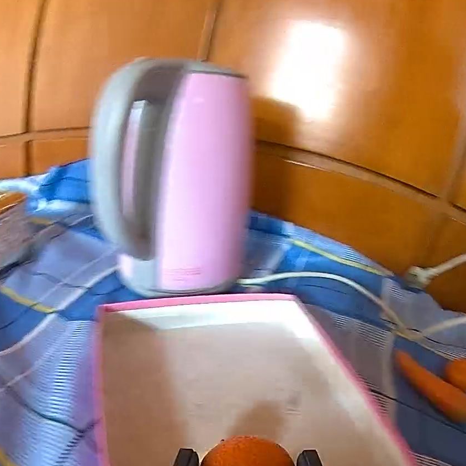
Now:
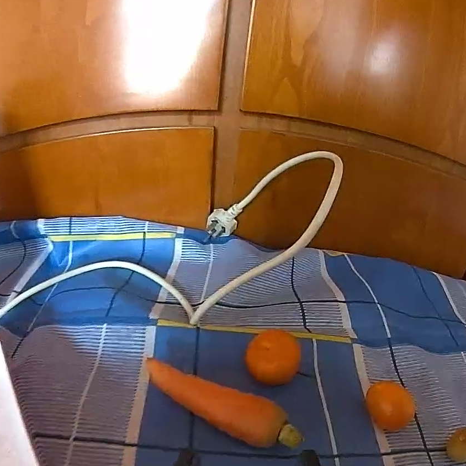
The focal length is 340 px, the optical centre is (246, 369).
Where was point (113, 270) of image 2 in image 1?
[344, 284]
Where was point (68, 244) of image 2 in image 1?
[302, 251]
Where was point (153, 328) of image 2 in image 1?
[390, 334]
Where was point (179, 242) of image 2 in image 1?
[387, 280]
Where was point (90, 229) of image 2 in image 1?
[326, 246]
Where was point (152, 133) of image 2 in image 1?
[390, 195]
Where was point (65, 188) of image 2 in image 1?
[311, 206]
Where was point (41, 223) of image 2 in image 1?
[288, 225]
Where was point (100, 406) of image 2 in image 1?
[364, 369]
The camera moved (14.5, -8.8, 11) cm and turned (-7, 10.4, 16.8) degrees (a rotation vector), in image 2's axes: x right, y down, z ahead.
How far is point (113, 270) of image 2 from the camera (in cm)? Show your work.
In image 1: (344, 284)
Lens distortion: too large to triangulate
Depth by eye ~ 32.3 cm
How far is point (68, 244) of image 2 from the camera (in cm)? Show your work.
In image 1: (302, 251)
Lens distortion: too large to triangulate
Depth by eye ~ 33.7 cm
